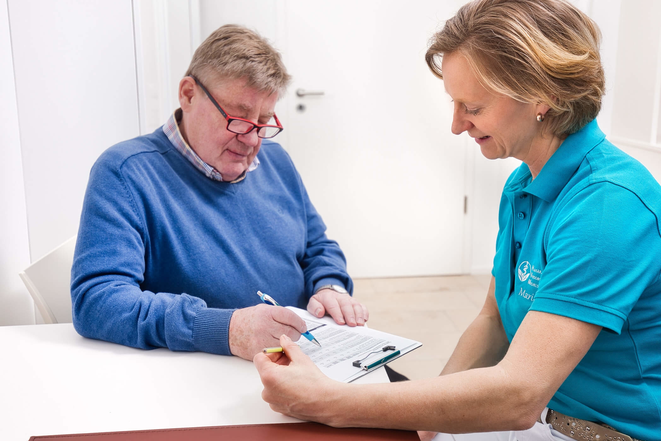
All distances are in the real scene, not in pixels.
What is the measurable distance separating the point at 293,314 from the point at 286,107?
7.95 ft

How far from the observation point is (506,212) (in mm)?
1115

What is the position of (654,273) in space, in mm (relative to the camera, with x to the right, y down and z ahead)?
(475, 78, 812)

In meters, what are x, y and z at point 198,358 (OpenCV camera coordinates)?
(-0.23, 0.24, 0.95)

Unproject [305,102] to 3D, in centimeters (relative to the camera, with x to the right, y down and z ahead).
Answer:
(-15, -70, 327)

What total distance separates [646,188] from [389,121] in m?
2.56

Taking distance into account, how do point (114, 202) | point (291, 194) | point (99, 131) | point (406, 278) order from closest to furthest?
1. point (114, 202)
2. point (291, 194)
3. point (99, 131)
4. point (406, 278)

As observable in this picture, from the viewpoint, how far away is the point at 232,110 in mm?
1275

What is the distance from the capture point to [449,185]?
136 inches

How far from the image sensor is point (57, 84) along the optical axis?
5.31ft

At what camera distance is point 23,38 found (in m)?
1.51

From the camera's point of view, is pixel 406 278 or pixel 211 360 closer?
pixel 211 360

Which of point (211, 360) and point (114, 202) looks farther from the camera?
point (114, 202)

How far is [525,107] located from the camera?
3.05 ft

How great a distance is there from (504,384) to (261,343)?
39 centimetres

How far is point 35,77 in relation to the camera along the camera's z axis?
5.05 ft

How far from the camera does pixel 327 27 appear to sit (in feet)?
10.4

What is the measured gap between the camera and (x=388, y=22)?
321 centimetres

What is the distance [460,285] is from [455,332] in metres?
0.67

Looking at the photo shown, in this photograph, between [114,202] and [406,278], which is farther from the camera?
[406,278]

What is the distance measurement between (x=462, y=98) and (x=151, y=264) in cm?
74

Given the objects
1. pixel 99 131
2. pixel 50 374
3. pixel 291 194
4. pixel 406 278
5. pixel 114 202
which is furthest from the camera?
pixel 406 278

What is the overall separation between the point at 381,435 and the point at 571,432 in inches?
14.9
